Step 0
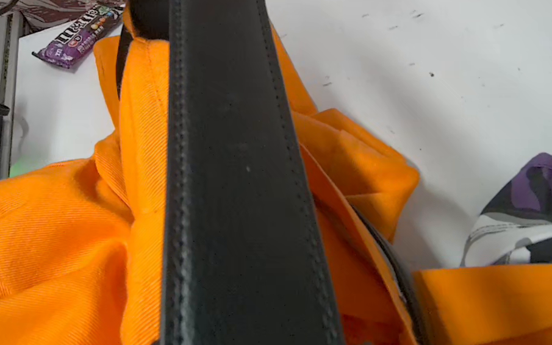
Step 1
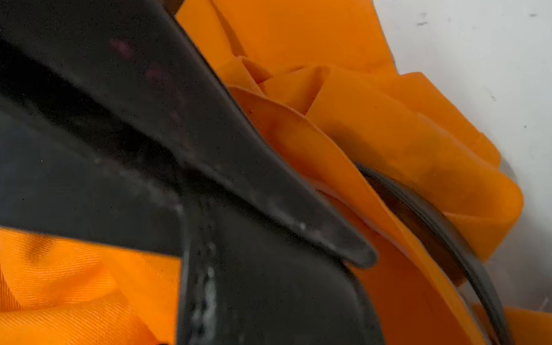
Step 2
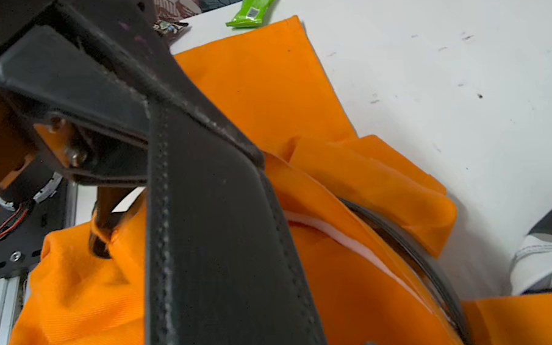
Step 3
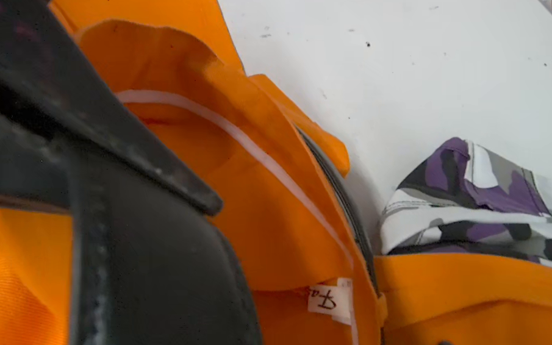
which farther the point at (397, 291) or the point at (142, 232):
The point at (397, 291)
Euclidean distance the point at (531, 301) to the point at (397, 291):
7 centimetres
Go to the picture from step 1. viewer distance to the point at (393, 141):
25 centimetres
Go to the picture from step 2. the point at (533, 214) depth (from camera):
36 centimetres
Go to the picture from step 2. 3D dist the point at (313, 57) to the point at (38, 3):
42 centimetres
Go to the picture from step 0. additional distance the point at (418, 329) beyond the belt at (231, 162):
14 centimetres
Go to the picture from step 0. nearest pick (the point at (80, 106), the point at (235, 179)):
The point at (235, 179)
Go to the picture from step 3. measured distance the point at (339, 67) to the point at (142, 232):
37 centimetres
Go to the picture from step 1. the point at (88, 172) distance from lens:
6 centimetres
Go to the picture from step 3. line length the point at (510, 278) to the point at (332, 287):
10 centimetres
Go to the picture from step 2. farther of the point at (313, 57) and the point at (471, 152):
The point at (313, 57)
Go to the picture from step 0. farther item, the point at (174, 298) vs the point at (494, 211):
The point at (494, 211)
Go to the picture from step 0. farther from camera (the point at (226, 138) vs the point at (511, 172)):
The point at (511, 172)
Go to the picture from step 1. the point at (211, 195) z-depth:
7 centimetres
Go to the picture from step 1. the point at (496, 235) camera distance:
23 centimetres
